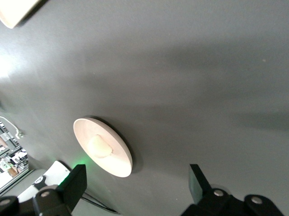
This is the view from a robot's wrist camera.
**To grasp the bun at (99, 146), what opening width is needed? A rough figure will do.**
I'd put it at 0.06 m.

**How far is the bun at (99, 146) from me, looking through this camera? A rough figure will do.**
0.45 m or so.

**How far is the plate at (118, 159) from where the picture was taken? A rough figure will do.**
The camera is 0.47 m from the plate at (118, 159).

